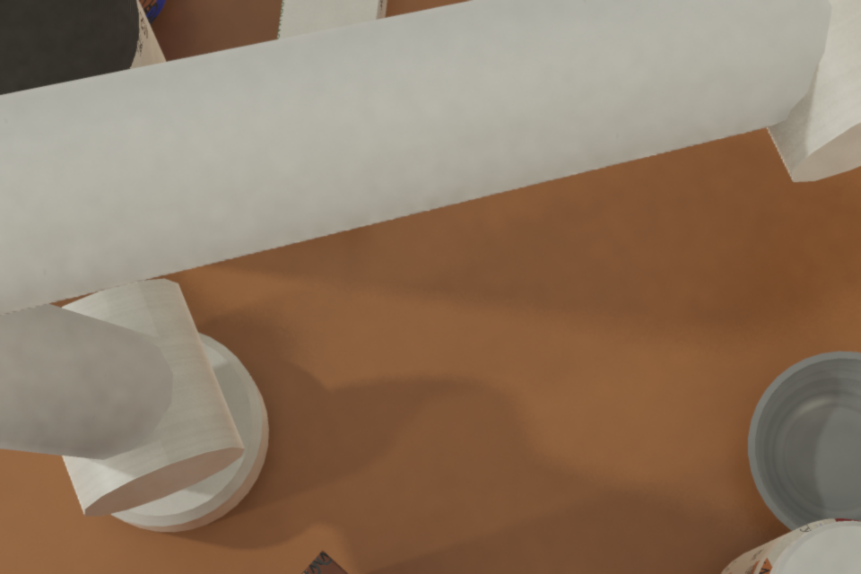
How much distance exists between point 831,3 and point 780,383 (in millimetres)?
306

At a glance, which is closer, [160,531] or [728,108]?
[728,108]

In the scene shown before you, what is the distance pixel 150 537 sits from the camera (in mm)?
757

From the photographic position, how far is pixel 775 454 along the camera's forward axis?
75.4 centimetres

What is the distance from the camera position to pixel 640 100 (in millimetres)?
441

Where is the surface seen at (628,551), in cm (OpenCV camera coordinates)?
(8.5, 11.4, 75.3)

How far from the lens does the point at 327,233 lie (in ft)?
1.421

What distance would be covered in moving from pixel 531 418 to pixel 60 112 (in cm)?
40.5

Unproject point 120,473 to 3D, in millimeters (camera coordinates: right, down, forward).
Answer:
(-112, 67, 631)

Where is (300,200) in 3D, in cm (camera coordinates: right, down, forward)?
(-3.1, -2.0, 41.2)

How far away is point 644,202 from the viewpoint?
0.788 metres

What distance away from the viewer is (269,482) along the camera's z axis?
2.498 ft

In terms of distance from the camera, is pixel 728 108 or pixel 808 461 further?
pixel 808 461

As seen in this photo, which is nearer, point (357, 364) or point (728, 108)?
point (728, 108)

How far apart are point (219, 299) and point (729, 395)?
23.0 centimetres

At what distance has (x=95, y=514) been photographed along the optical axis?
2.178 ft

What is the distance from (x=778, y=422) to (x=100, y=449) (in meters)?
0.303

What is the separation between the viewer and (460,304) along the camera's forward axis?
2.553 feet

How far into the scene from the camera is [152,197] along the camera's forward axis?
0.395 m

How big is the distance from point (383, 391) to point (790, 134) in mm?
331

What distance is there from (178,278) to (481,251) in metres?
0.136
